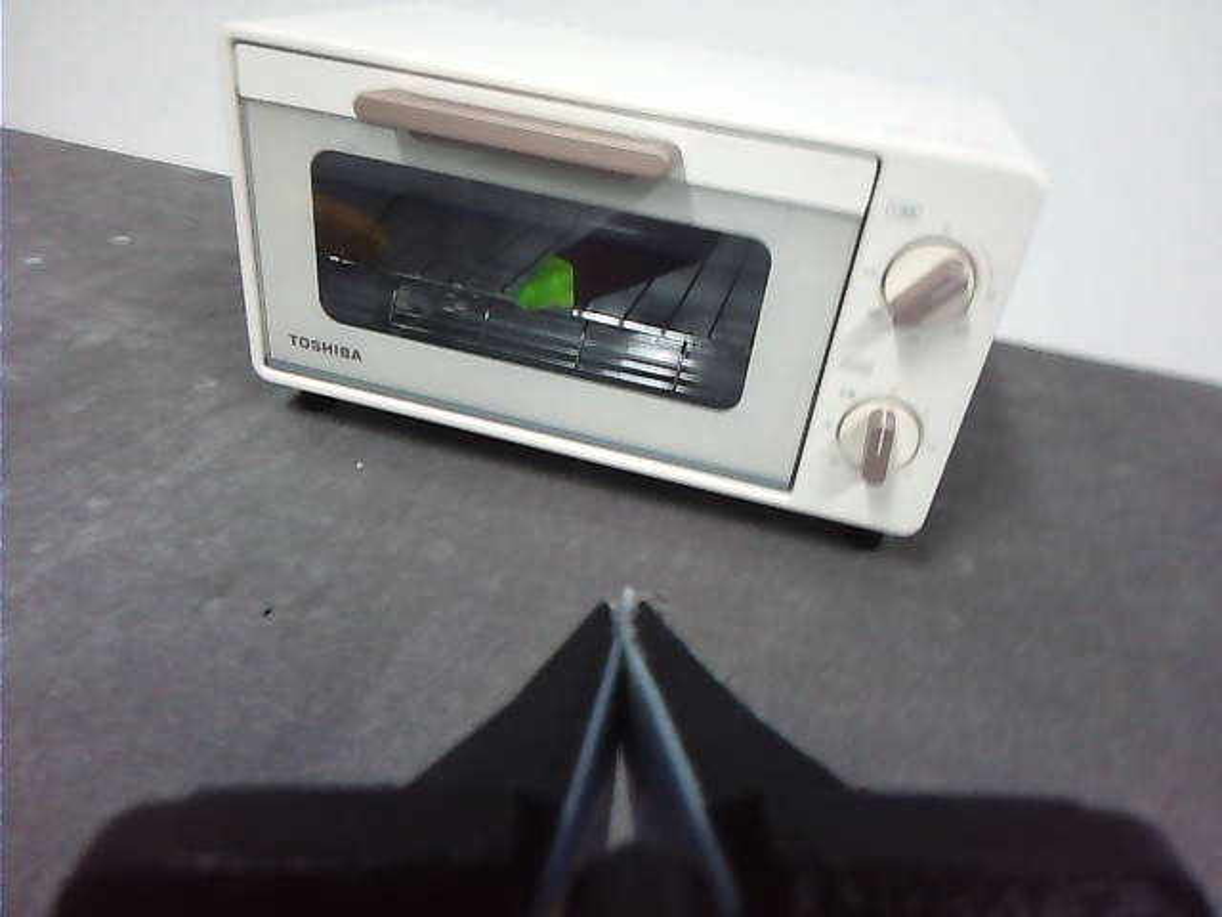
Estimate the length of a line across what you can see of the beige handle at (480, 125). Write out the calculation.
Physical span ≈ 13.3 cm
Endpoints: (354, 101), (674, 164)
Span in the image = √((674 - 354)² + (164 - 101)²) = 326 px
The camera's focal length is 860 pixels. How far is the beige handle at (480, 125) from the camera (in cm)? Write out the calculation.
Depth = focal length · physical span / span in the image = 860 · 13.3 / 326 = 35.1 cm
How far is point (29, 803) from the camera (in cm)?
27.3
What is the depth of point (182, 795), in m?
0.283
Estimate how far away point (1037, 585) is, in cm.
44.4
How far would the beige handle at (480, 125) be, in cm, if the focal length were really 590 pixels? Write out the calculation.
Depth = focal length · physical span / span in the image = 590 · 13.3 / 326 = 24.1 cm
